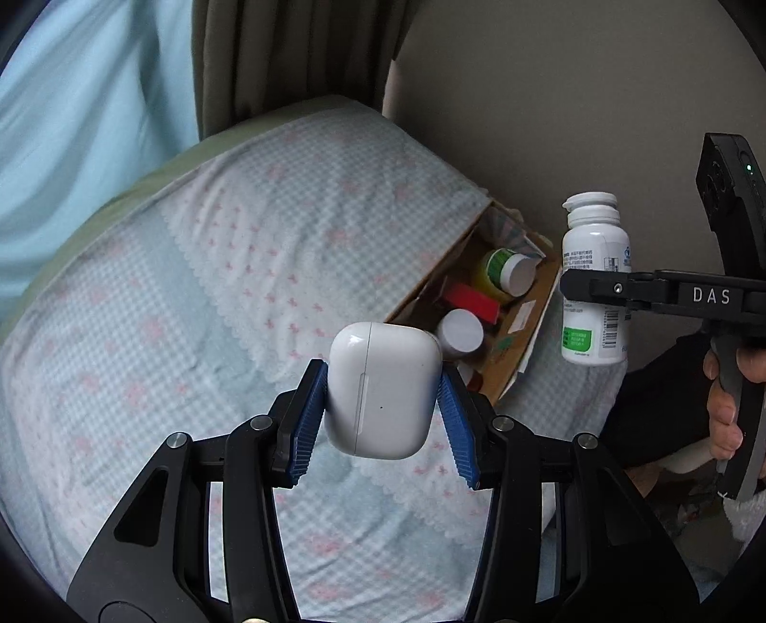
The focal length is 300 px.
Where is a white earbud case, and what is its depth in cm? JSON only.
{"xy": [383, 393], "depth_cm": 10.1}
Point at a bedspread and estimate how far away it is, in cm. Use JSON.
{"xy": [192, 312], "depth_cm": 38.7}
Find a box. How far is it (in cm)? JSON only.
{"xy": [536, 317], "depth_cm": 39.6}
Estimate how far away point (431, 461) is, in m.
0.375
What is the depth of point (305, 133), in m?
0.587
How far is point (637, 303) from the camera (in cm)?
10.6
